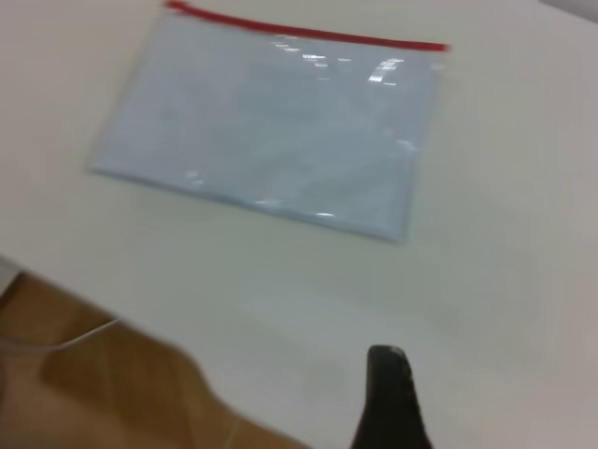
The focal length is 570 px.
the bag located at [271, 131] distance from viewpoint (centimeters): 59
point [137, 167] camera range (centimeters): 56
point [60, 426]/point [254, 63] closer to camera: point [254, 63]
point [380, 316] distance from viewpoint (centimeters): 50
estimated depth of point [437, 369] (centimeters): 49
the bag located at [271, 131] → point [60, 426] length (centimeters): 92
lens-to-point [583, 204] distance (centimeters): 56
